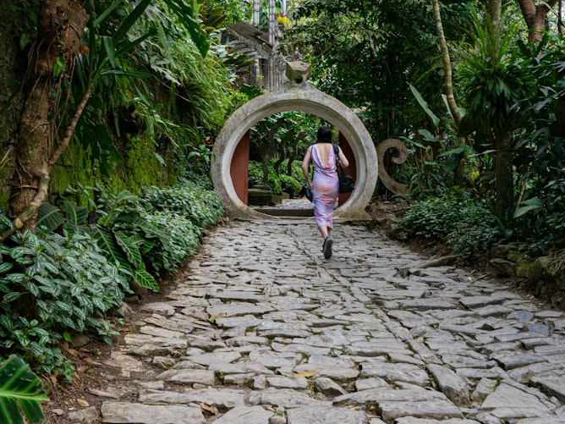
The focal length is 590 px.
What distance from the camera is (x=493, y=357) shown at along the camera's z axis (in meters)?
3.54

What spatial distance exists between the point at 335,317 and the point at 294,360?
1.01 m

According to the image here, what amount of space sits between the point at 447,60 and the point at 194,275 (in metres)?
4.31

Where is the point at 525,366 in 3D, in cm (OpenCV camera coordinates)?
(140, 89, 338)

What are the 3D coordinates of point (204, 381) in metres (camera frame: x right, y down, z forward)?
(-0.40, 0.86, 3.10)

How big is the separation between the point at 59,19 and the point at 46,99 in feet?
1.29

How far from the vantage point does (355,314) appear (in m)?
4.49

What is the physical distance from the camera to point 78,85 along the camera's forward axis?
11.4ft

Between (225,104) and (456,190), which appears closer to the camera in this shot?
(456,190)

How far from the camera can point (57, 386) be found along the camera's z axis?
2746mm

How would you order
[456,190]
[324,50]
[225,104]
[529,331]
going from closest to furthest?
[529,331] → [456,190] → [225,104] → [324,50]

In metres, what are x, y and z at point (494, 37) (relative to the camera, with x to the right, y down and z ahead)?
(2.16, -1.78, 5.82)

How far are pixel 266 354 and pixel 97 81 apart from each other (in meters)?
1.94

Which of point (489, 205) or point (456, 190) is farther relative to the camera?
point (456, 190)

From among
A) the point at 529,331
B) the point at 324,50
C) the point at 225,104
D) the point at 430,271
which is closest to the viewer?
the point at 529,331

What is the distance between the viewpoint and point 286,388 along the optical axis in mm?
3009

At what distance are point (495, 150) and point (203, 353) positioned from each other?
12.3ft

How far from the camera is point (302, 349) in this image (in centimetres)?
363

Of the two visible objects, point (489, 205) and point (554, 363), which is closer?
point (554, 363)

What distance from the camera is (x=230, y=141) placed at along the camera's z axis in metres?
10.9

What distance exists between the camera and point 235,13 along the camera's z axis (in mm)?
15841

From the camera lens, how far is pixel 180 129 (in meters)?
9.04

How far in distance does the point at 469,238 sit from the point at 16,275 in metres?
4.81
